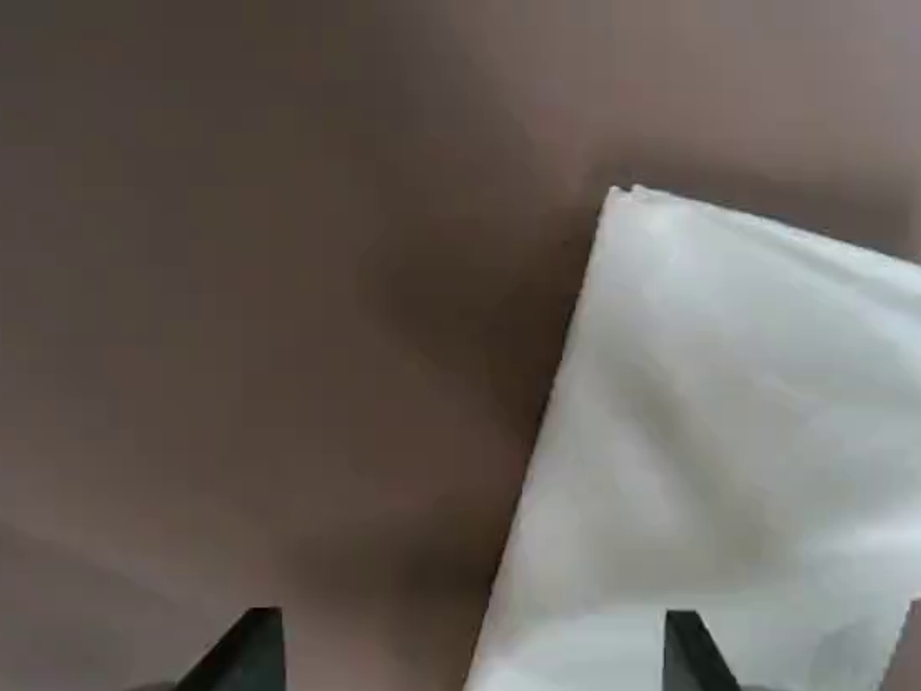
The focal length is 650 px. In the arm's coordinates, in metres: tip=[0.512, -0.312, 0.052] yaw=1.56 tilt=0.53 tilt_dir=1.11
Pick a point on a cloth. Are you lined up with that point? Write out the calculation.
Cloth: pixel (788, 449)
Spot straight below the gripper: (412, 530)
Error right in the picture ≈ 0.112 m
Error up in the picture ≈ 0.018 m
Picture right, in the arm's axes = (cos(yaw), sin(yaw)) = (cos(1.56), sin(1.56)) = (0.011, 1.000)
Picture up, in the arm's axes = (-sin(yaw), cos(yaw)) = (-1.000, 0.011)
Move = error right * picture right + error up * picture up = 0.112 * (0.011, 1.000) + 0.018 * (-1.000, 0.011) = (-0.017, 0.112) m
New position = tip + move = (0.512, -0.312) + (-0.017, 0.112) = (0.495, -0.200) m
Distance to move = sqrt((-0.017)^2 + 0.112^2) = 0.113 m
Lined up (within 0.02 m)? 0.113 >= 0.02, so no
